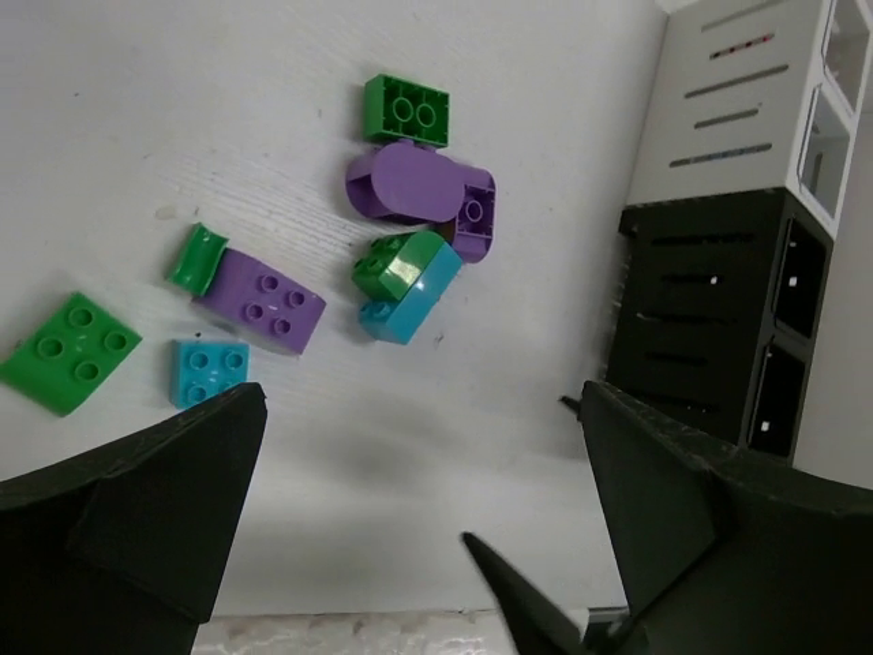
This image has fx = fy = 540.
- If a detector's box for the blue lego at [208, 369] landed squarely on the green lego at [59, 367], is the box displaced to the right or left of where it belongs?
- left
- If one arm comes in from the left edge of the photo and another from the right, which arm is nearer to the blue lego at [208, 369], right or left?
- left
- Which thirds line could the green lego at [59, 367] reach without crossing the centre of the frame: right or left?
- left
